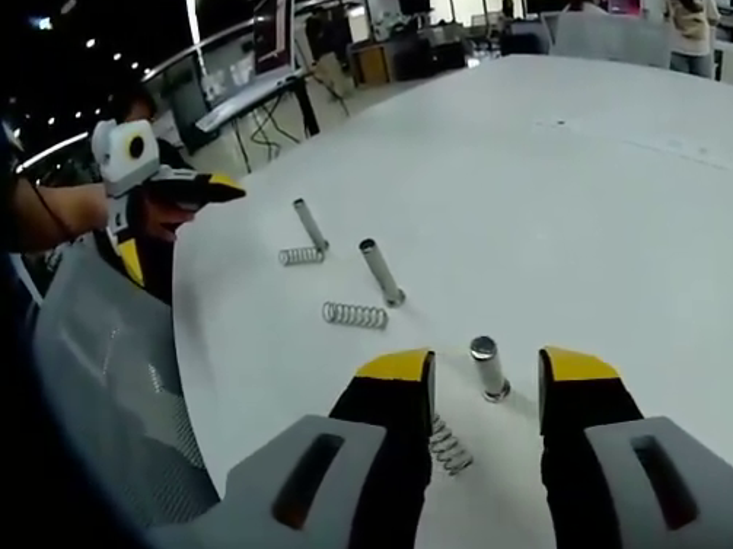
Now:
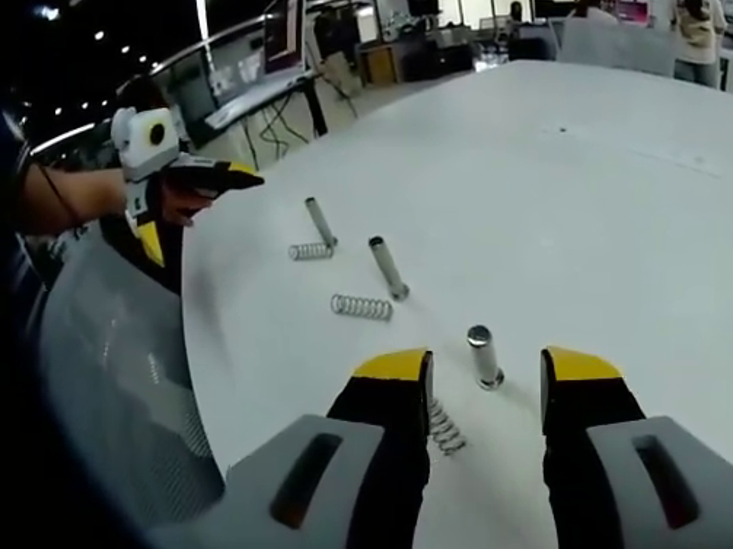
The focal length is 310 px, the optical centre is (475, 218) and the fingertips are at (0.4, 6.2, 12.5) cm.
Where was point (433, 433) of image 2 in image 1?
[435, 449]
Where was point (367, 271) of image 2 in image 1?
[360, 276]
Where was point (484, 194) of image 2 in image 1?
[480, 191]
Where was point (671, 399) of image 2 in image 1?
[670, 399]
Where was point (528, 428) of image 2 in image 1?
[531, 437]
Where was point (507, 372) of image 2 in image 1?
[513, 383]
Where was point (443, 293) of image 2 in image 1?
[441, 297]
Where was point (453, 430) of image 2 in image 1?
[458, 447]
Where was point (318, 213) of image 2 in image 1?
[307, 215]
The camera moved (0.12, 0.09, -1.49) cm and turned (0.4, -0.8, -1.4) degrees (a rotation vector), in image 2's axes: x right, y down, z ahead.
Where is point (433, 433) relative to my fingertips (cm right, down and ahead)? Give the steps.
In image 1: (435, 449)
Lens distortion: too large to triangulate
Depth: about 14.8 cm
Right of the camera: about -2.5 cm
Down from the camera: about 12.6 cm
Offset = (right, down, depth) - fingertips = (-2.5, 12.6, 14.8) - (0.4, 6.2, 12.5) = (-2.9, 6.4, 2.3) cm
Between the fingers? no
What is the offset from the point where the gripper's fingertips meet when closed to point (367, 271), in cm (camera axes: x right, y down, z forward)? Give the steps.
In image 1: (360, 276)
Lens distortion: small
Corrected for the turn = (360, 276) rotated by (-0.4, 0.8, 1.4) degrees = (363, 275)
Shift in x = 363 - 367 = -4 px, too small to triangulate
Depth: about 26.9 cm
Right of the camera: about -9.9 cm
Down from the camera: about 4.9 cm
Offset = (right, down, depth) - fingertips = (-9.9, 4.9, 26.9) - (0.4, 6.2, 12.5) = (-10.3, -1.3, 14.4) cm
Between the fingers? no
